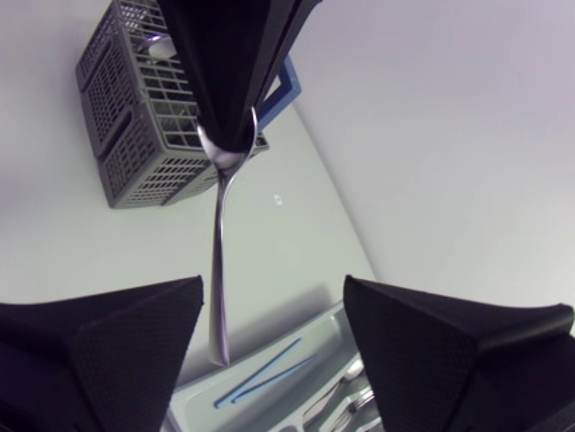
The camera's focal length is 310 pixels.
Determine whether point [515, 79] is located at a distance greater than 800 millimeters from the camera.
no

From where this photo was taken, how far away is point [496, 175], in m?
0.557 meters

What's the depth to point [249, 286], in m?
0.392 meters

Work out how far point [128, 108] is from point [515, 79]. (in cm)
73.6 centimeters

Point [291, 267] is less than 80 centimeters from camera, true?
yes

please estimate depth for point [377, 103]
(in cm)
68.1 centimeters

